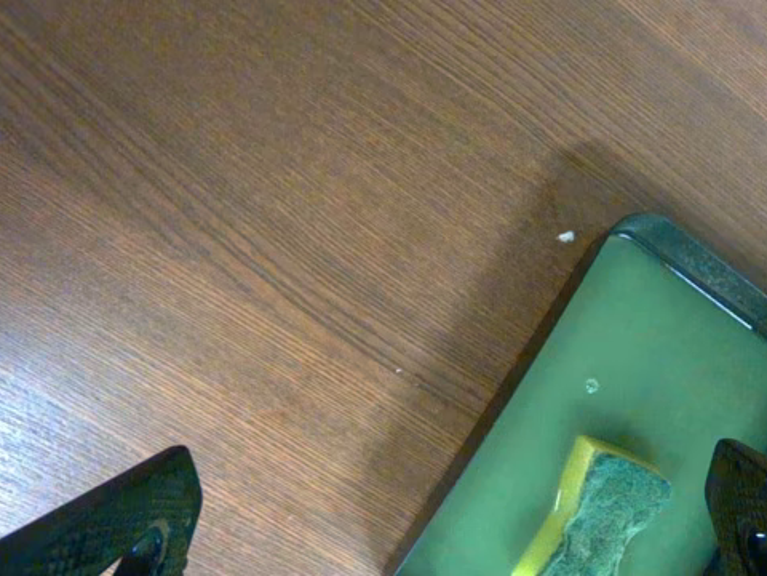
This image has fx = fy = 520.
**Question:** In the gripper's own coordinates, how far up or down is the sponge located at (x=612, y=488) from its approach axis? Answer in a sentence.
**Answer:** You'd move 155 mm down.

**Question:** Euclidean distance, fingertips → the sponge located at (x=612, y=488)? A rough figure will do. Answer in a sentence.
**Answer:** That's about 227 mm.

